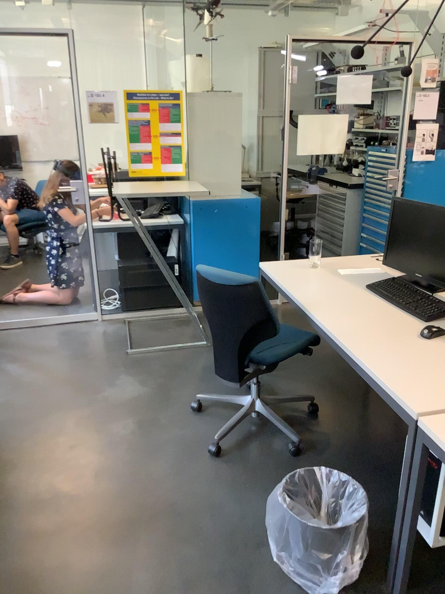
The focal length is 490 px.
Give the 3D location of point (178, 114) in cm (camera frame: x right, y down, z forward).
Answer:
(-32, -132, 371)

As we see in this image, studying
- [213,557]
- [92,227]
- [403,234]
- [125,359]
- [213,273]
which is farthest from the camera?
[92,227]

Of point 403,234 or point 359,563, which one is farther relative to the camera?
point 403,234

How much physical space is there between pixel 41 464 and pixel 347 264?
1912 mm

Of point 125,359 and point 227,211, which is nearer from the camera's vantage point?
point 125,359

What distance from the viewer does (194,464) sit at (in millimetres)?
2324

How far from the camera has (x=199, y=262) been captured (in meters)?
4.05

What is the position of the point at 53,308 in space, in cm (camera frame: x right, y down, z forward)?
(-144, 16, 423)

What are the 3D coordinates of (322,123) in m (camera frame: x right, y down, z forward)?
(0.81, -1.34, 3.96)

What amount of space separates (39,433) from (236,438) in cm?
102

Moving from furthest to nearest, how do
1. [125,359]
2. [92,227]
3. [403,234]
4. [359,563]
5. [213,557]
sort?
[92,227] > [125,359] > [403,234] > [213,557] > [359,563]

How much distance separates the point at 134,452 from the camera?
2.41 metres

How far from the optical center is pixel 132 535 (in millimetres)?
1931

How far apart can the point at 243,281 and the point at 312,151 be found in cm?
228

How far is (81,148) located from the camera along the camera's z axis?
3.52 m

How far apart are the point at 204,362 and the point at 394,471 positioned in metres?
1.41

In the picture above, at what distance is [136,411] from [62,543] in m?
0.91

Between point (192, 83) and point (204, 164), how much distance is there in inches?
29.8

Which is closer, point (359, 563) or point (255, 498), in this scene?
point (359, 563)

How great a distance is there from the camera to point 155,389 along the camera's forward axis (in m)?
2.96

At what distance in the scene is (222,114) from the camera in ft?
12.3

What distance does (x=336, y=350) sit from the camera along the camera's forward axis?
6.17ft

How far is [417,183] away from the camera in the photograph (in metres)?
4.11
